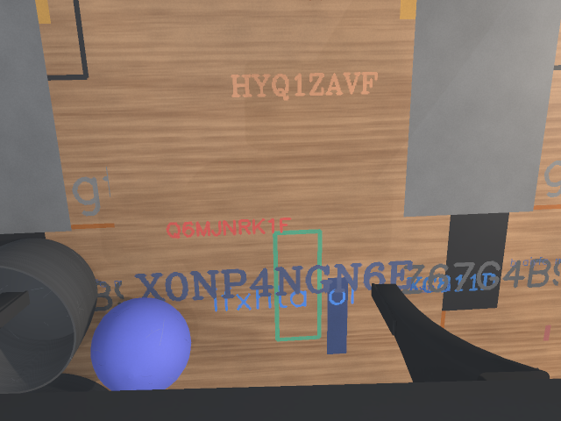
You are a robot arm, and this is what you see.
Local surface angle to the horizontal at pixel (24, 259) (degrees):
89
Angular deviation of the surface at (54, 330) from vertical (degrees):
90
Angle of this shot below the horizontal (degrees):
73
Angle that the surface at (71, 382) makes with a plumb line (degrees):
15
